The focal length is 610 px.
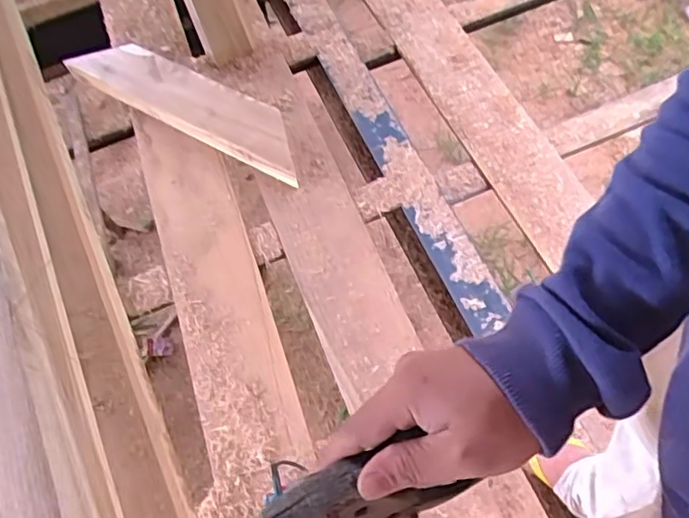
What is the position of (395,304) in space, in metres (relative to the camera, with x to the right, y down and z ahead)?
(0.103, 0.092, 1.240)

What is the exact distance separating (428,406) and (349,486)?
61mm

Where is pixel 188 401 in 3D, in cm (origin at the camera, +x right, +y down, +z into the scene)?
(-49.6, 45.3, 195.1)

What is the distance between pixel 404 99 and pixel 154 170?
1.322m

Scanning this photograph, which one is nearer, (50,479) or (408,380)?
(408,380)

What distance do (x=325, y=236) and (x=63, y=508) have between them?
3.075ft

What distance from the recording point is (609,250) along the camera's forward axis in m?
0.321

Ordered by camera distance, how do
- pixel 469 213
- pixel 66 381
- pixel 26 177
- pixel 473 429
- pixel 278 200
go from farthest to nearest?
pixel 469 213 → pixel 278 200 → pixel 26 177 → pixel 66 381 → pixel 473 429

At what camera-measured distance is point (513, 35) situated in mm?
2436

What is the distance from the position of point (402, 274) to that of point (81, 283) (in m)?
1.588

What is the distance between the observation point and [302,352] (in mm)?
2059

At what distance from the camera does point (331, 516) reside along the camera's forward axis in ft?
1.074

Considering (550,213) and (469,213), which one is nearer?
(550,213)

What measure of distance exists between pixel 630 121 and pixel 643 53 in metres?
1.098

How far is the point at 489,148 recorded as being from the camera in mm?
1493

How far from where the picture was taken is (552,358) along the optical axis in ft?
1.014

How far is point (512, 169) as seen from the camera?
1.459m

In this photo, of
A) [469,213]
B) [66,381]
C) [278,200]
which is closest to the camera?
[66,381]

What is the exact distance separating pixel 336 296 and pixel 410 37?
778 millimetres

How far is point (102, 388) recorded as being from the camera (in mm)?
568

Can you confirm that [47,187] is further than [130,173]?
No

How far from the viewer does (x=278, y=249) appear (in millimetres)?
1301

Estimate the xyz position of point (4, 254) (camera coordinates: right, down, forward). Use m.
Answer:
(-0.276, -0.004, 0.499)
